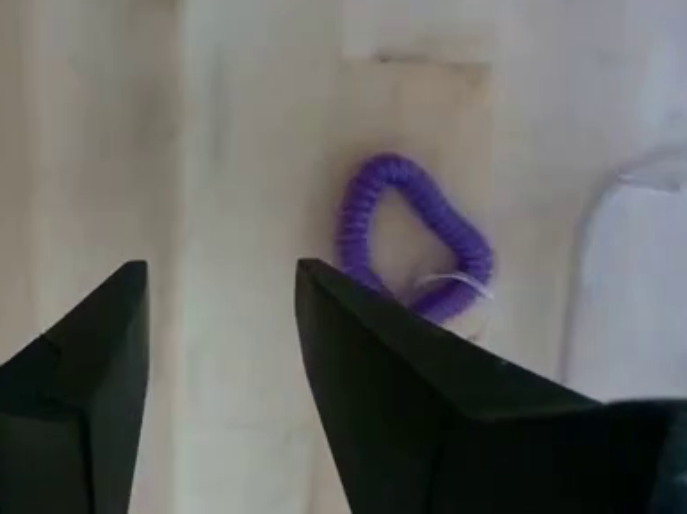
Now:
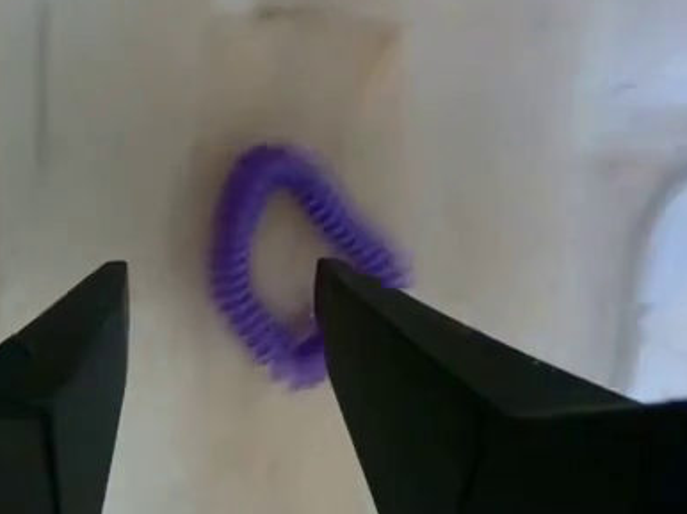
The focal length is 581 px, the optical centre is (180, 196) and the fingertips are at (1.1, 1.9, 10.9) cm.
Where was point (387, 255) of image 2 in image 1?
[475, 239]
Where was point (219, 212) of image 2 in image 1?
[343, 204]
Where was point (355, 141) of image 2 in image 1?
[450, 152]
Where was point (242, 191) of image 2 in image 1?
[362, 189]
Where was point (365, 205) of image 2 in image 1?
[458, 200]
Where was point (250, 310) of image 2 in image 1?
[366, 280]
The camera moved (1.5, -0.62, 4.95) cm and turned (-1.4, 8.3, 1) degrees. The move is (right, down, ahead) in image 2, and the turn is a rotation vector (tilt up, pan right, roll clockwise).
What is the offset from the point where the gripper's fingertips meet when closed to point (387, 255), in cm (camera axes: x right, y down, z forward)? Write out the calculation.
Same point in image 1: (475, 239)
Lens distortion: small
Without the rotation = (475, 239) rotated by (1.4, -8.3, -1) degrees = (376, 218)
Shift in y = 218 - 255 = -37 px
Pixels from centre = 218 - 196 = 22 px
Depth = (focal length * move down - pixels from centre * move ahead) / shift = (581 * (-0.62) - 22 * 4.95) / (-37) = (-360.22 - 108.9) / (-37) = -469.12 / (-37) = 12.7 cm
Right of the camera = (x - centre x) * depth / focal length = (387 - 180) * 12.7 / 581 = 4.5 cm
Down from the camera = (y - centre y) * depth / focal length = (255 - 196) * 12.7 / 581 = 1.3 cm
Offset = (right, down, depth) - fingertips = (4.5, 1.3, 12.7) - (1.1, 1.9, 10.9) = (3.4, -0.6, 1.8) cm
Between the fingers? no
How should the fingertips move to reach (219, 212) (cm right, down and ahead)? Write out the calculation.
Same point in image 1: (343, 204)
Lens distortion: small
Without the rotation = (343, 204) rotated by (1.4, -8.3, -1) degrees = (255, 188)
Shift in x = 255 - 219 = 36 px
Pixels from centre = 255 - 180 = 75 px
Depth = (focal length * move right - pixels from centre * move ahead) / shift = (581 * 1.5 - 75 * 4.95) / 36 = (871.5 - 371.25) / 36 = 500.25 / 36 = 13.9 cm
Right of the camera = (x - centre x) * depth / focal length = (219 - 180) * 13.9 / 581 = 0.9 cm
Down from the camera = (y - centre y) * depth / focal length = (212 - 196) * 13.9 / 581 = 0.4 cm
Offset = (right, down, depth) - fingertips = (0.9, 0.4, 13.9) - (1.1, 1.9, 10.9) = (-0.2, -1.5, 3.0) cm
Between the fingers? no
